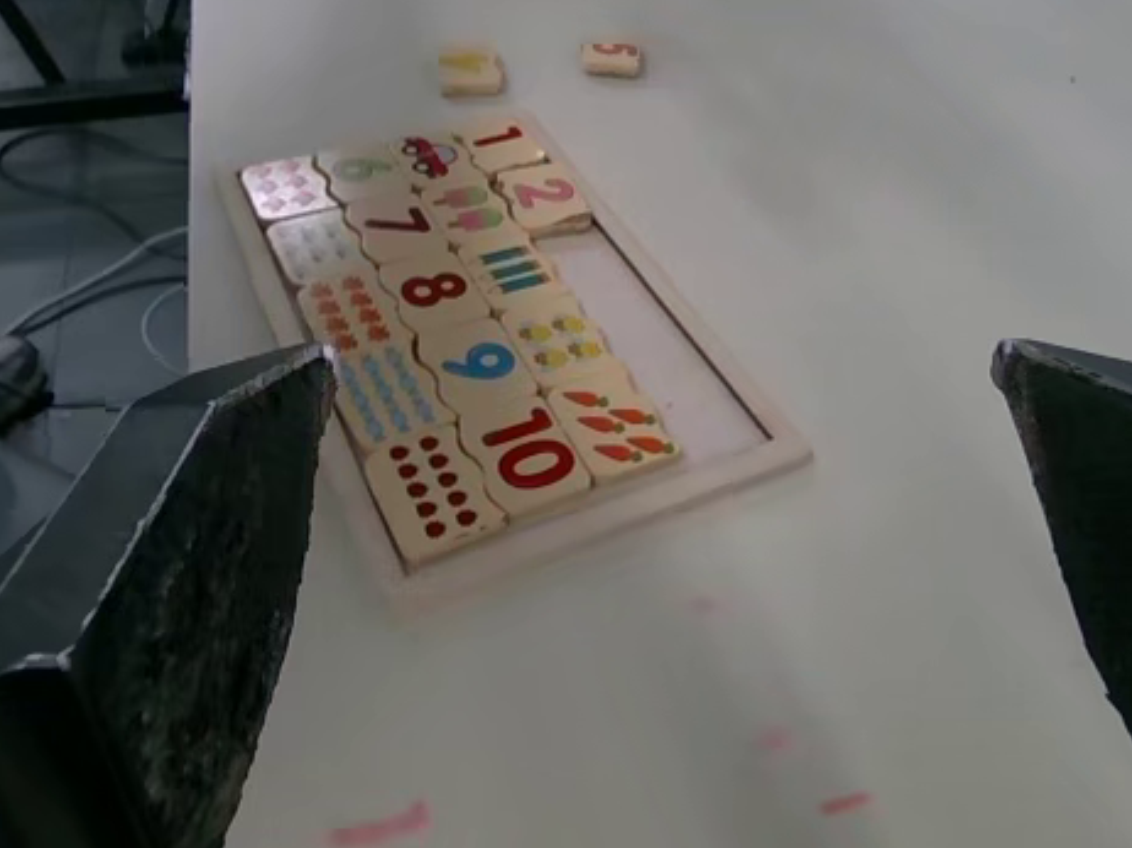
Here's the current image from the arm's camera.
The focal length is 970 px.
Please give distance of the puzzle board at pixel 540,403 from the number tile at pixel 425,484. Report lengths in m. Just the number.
0.044
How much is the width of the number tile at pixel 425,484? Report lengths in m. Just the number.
0.028
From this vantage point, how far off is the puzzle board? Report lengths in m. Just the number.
0.281
